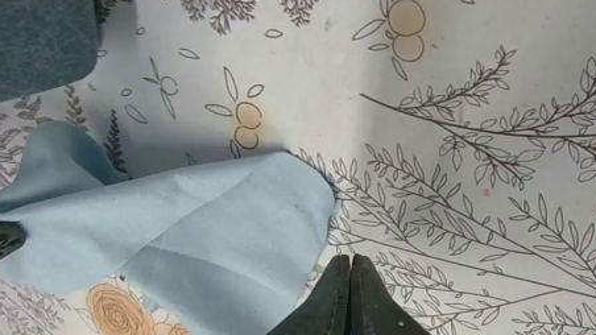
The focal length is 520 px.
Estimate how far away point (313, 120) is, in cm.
16.0
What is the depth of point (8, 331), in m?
0.288
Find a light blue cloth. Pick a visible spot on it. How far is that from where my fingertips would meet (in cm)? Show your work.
Where the fingertips would meet: at (348, 270), depth ≈ 14.9 cm
Light blue cloth: at (219, 240), depth ≈ 18.6 cm
Forward = object depth - fingertip depth = 18.6 - 14.9 = 3.7 cm
Right of the fingertips ≈ -4.7 cm
Down from the fingertips ≈ -0.6 cm
Distance = √(forward² + right² + down²) = √(3.7² + (-4.7)² + (-0.6)²) = 6.0 cm
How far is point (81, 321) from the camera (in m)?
0.255
